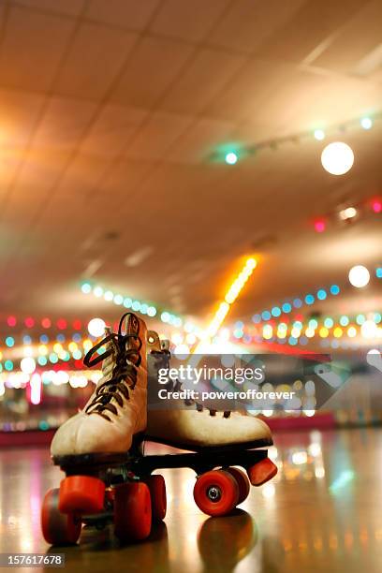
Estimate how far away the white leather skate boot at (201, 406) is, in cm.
150.7
